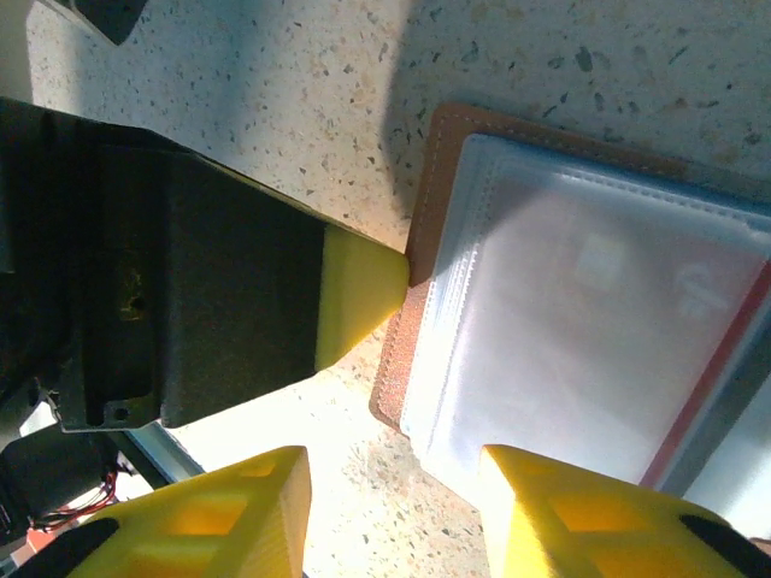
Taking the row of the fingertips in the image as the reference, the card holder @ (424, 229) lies above it.
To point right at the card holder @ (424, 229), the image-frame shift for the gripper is up.
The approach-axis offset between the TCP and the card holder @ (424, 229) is 0.06 meters.
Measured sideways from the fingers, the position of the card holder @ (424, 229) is 0.01 meters to the right.
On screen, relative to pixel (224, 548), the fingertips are higher.
